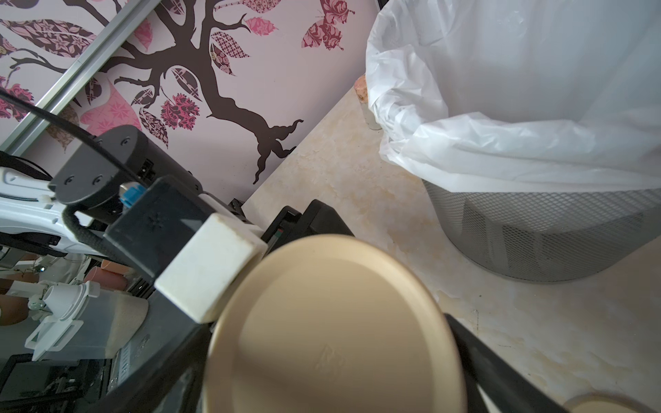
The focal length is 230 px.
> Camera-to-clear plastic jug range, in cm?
58.2
